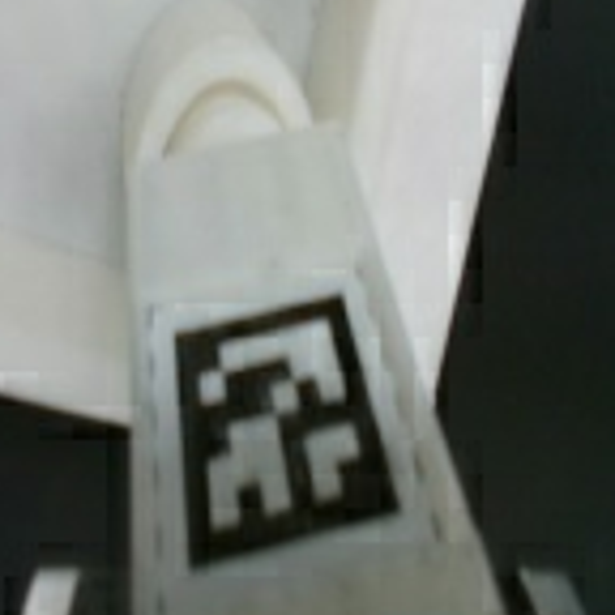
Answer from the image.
So how far is the spot at pixel 121,377 from the spot at pixel 232,53? I need it in cm.
3.6 centimetres
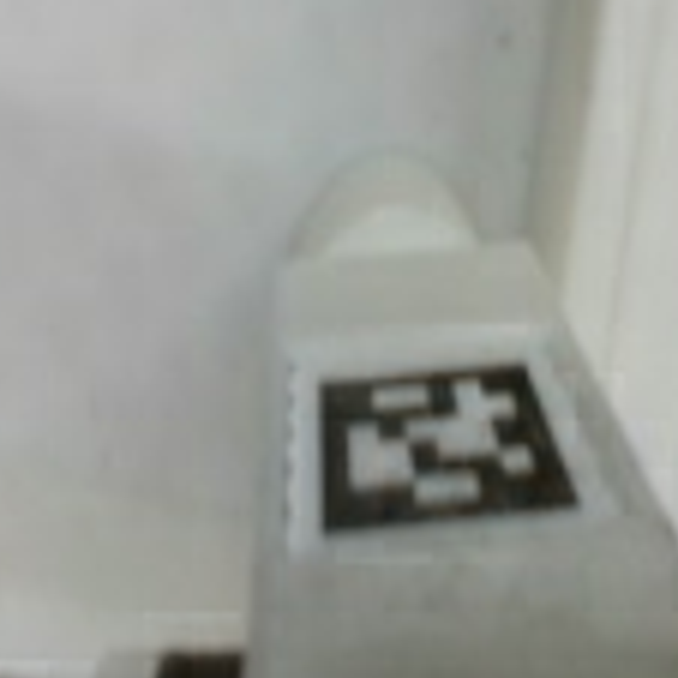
So how far is the spot at pixel 111,633 from the spot at pixel 267,177? I need it in cm.
4.2 centimetres
